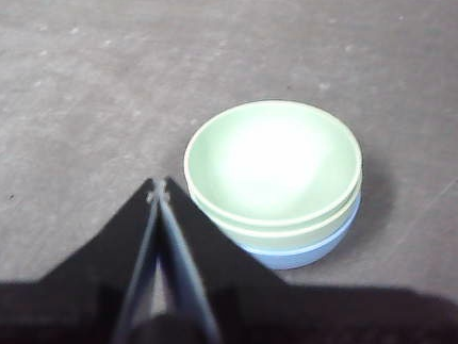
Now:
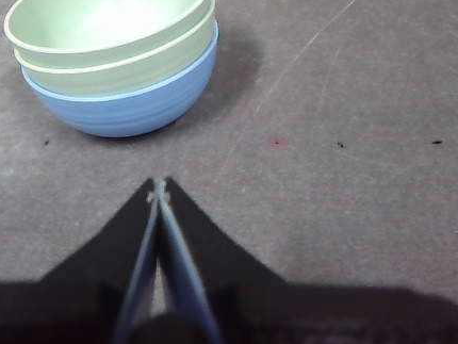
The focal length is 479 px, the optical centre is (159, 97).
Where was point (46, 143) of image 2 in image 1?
hidden
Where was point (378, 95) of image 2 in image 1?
out of view
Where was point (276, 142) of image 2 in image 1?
hidden
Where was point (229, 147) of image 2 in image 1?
hidden
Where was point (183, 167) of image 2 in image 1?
hidden
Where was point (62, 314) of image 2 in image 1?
on the gripper
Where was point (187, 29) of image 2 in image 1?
[337, 210]
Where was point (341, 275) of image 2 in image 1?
out of view
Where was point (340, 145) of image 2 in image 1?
hidden
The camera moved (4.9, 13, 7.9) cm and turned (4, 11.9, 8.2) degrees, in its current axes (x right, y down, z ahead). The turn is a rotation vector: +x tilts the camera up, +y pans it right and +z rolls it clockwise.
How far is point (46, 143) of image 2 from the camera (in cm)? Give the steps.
Same point in image 1: hidden, so can't triangulate
Estimated depth ~ 34.2 cm
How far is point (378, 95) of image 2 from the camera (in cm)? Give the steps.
Same point in image 1: out of view, so can't triangulate
Estimated depth ~ 32.1 cm
